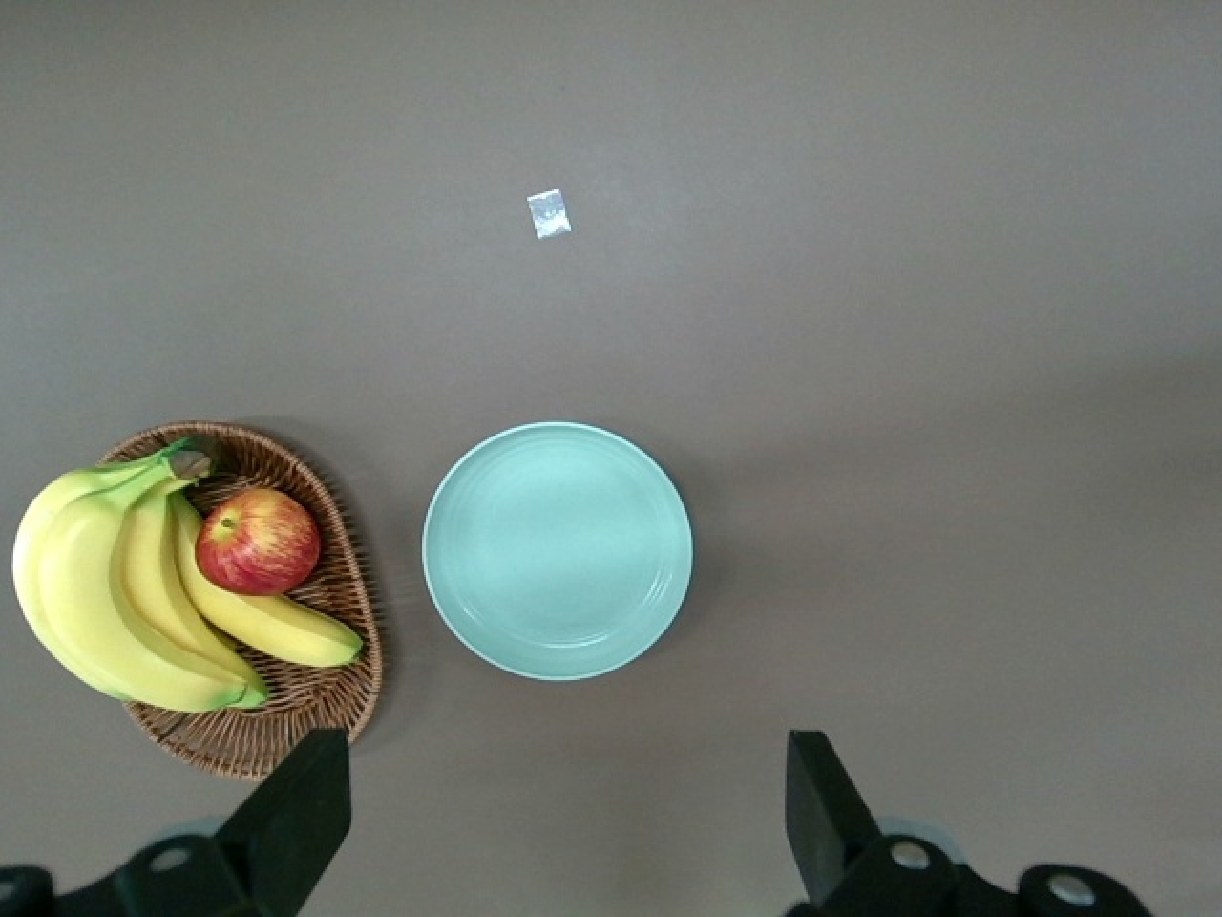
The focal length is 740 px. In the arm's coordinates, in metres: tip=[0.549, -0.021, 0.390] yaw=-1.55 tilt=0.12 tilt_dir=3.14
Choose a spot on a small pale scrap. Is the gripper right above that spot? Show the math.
Small pale scrap: pixel (548, 216)
Going straight down, the gripper lands at: (604, 443)
Gap right in the picture ~ -0.036 m
Gap up in the picture ~ 0.160 m
Picture right, in the arm's axes = (cos(yaw), sin(yaw)) = (cos(-1.55), sin(-1.55)) = (0.021, -1.000)
Picture up, in the arm's axes = (-sin(yaw), cos(yaw)) = (1.000, 0.021)
Move = gap right * picture right + gap up * picture up = -0.036 * (0.021, -1.000) + 0.160 * (1.000, 0.021) = (0.159, 0.039) m
Goal = tip + move = (0.549, -0.021) + (0.159, 0.039) = (0.708, 0.018) m
Distance to move = sqrt(0.159**2 + 0.039**2) = 0.164 m
Lined up (within 0.02 m)? 0.164 >= 0.02, so no
